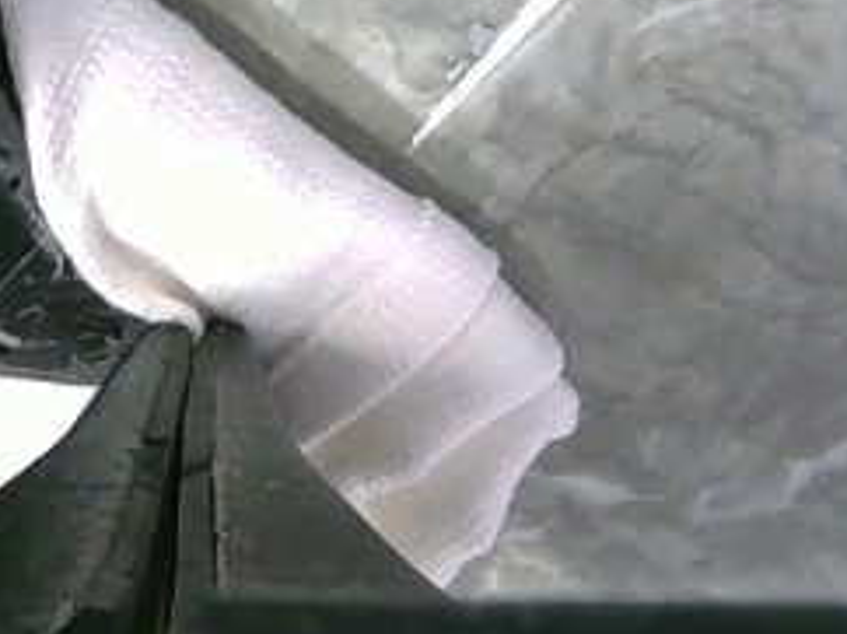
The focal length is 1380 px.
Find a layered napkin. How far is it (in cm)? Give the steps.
Pixel: (271, 215)
Opposite edges: (102, 293), (271, 96)
Size in the image = √((271 − 102)² + (293 − 96)²) = 260 px
True size ≈ 2.6 cm
Depth = focal length × true size / size in the image = 1380 × 2.6 / 260 = 13.8 cm
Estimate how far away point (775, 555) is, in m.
0.148
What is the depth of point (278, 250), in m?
0.139
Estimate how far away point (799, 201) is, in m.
0.128
